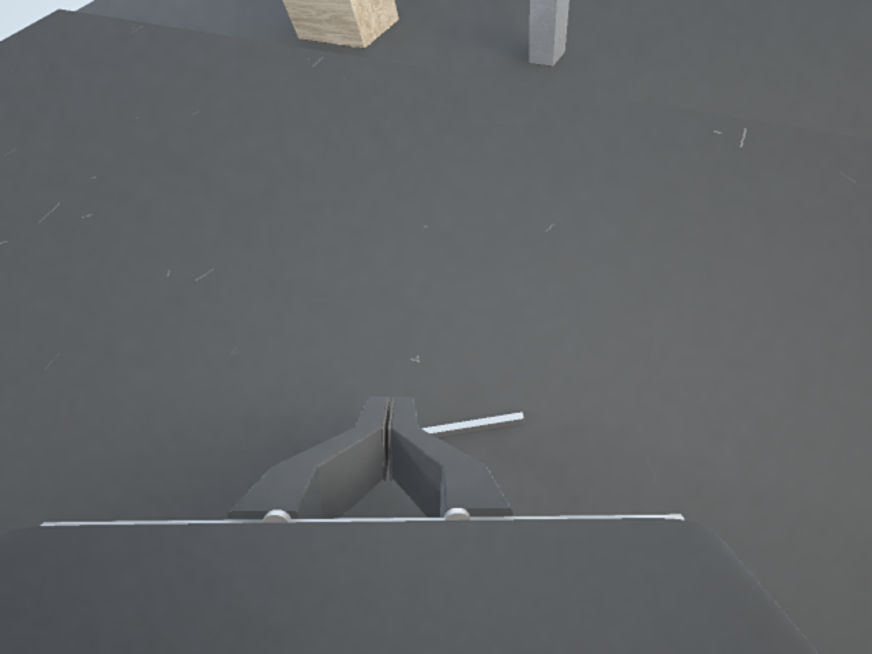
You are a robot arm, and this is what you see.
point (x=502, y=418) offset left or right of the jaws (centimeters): right 4
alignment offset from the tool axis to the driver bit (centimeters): right 3, then down 1
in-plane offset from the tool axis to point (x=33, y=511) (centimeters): left 17, then down 6
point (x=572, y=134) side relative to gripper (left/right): right
